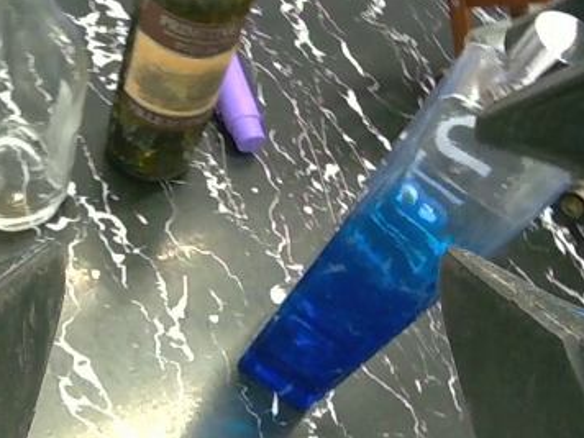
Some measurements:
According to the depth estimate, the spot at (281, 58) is 65 centimetres from the camera.
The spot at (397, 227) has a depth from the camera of 29 centimetres.
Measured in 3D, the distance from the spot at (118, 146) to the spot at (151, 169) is 3 centimetres.
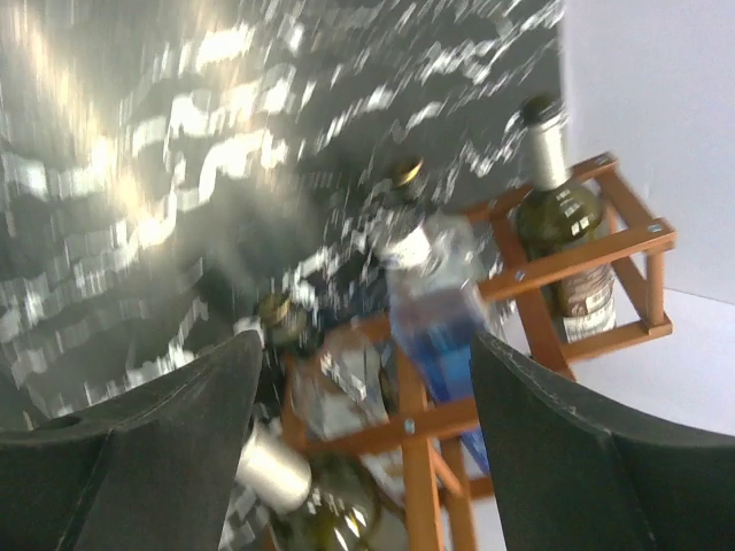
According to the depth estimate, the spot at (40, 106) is 26 centimetres from the camera.
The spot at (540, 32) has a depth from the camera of 57 centimetres.
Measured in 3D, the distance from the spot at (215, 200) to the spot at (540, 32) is 48 centimetres.
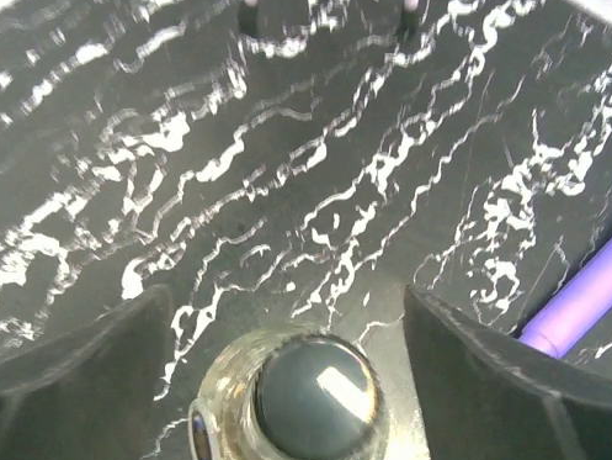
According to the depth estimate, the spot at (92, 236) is 38 centimetres from the camera.
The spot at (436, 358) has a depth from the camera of 12 centimetres.
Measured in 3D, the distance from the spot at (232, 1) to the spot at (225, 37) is 5 centimetres.
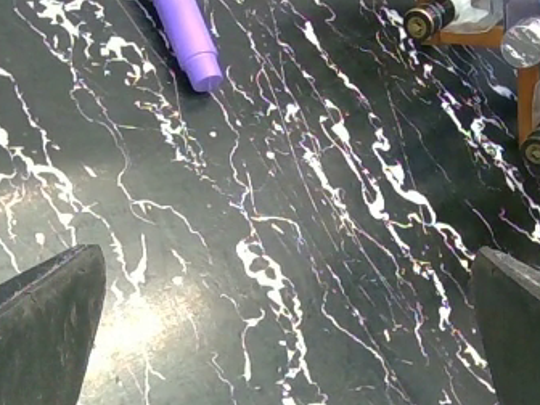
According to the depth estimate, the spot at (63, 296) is 12 centimetres from the camera.
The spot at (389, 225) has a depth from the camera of 52 centimetres.
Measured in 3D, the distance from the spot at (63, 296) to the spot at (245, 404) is 30 centimetres.
